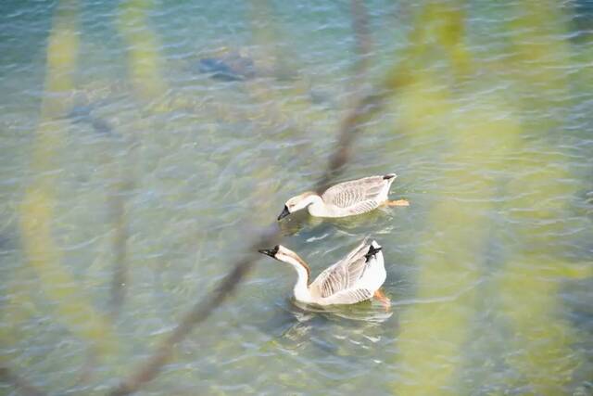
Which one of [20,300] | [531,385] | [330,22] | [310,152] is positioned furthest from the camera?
[330,22]

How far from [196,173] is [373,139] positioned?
10.1ft

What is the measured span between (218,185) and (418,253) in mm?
3744

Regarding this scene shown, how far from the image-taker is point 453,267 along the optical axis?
12266mm

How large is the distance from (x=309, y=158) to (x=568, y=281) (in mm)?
5016

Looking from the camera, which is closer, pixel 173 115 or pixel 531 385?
pixel 531 385

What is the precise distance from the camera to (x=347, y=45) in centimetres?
1767

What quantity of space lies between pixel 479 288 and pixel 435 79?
571 cm

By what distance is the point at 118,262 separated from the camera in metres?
13.1

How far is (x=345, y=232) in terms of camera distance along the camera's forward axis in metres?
13.6

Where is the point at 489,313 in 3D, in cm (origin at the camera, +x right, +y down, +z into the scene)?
(250, 150, 1141)

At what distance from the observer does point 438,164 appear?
14.4m

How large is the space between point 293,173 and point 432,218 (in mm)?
2649

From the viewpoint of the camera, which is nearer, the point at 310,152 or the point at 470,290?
the point at 470,290

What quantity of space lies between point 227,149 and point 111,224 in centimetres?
257

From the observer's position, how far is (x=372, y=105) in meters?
16.0

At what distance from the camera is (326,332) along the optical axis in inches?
454

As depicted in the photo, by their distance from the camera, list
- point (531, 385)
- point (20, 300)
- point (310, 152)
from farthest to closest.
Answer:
point (310, 152)
point (20, 300)
point (531, 385)

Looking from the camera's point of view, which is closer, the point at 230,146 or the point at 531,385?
the point at 531,385

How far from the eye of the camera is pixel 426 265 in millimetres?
12367

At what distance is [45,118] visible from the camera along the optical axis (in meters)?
16.4

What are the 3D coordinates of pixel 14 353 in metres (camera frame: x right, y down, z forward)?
(-3.71, 2.05, 11.60)

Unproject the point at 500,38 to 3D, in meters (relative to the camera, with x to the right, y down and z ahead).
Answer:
(4.00, -3.12, 17.27)
